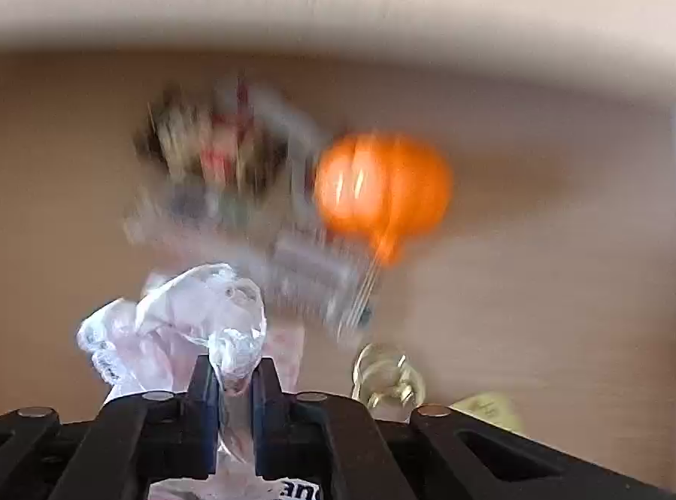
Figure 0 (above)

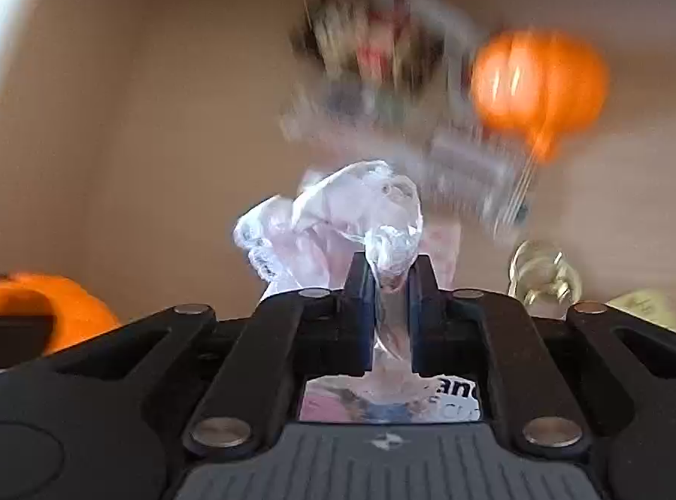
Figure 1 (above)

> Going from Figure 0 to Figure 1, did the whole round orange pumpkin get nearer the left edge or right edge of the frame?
Right edge.
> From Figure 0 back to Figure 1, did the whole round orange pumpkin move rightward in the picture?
Yes.
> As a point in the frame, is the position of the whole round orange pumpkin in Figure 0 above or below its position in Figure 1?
Below.
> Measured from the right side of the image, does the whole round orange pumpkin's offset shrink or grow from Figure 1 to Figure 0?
Grow.
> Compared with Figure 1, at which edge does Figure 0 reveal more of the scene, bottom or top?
Top.
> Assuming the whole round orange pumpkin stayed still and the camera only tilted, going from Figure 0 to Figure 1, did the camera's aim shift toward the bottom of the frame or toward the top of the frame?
Toward the bottom of the frame.
